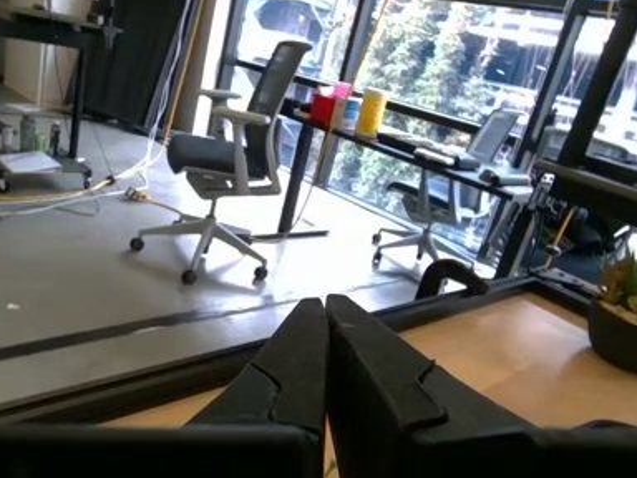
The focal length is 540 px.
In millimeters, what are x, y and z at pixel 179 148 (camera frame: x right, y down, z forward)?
(-611, -397, 2306)

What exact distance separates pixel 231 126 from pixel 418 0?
6.451 ft

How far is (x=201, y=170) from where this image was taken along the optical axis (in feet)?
7.67

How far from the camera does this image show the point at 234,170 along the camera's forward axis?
2328mm

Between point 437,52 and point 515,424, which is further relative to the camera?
point 437,52

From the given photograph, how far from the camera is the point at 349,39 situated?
3.98 meters

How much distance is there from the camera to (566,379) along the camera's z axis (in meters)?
0.55

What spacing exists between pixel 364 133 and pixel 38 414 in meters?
2.26

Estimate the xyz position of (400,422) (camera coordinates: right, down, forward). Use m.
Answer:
(0.009, 0.021, 0.061)

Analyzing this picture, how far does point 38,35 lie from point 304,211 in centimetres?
191.0

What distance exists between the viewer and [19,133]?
2.98m

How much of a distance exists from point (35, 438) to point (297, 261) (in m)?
2.83

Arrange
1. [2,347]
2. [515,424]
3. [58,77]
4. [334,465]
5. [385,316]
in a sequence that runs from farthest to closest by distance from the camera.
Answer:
1. [58,77]
2. [2,347]
3. [385,316]
4. [334,465]
5. [515,424]

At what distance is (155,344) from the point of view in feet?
5.88

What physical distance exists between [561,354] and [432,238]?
9.026 ft

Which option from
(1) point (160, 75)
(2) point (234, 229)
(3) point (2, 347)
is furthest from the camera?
(1) point (160, 75)

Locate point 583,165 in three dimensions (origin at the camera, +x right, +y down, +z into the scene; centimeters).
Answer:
(54.5, -15.4, 115.8)

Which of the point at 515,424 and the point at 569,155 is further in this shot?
the point at 569,155

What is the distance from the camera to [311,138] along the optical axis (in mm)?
2817

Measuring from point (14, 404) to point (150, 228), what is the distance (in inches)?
92.48

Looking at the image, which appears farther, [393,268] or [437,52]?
[437,52]

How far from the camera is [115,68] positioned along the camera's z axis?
13.487 ft

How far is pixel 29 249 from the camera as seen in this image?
2180mm
